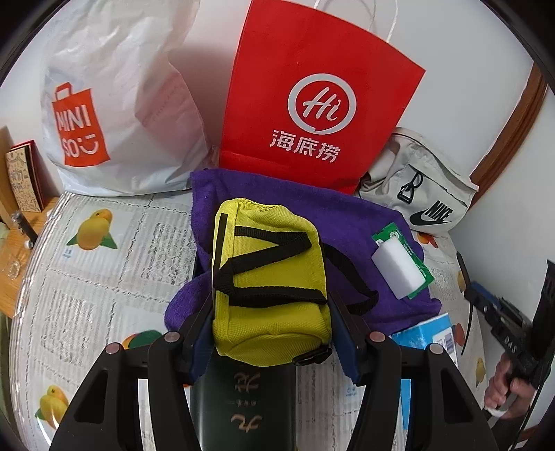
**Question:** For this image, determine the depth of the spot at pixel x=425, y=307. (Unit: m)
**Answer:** Looks like 0.248 m.

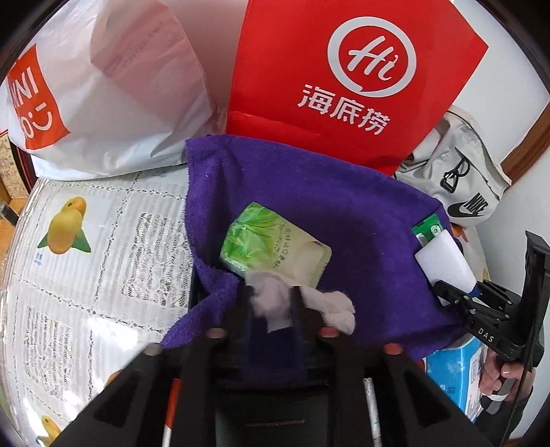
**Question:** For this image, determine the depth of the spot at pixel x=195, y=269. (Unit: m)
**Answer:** Looks like 0.128 m.

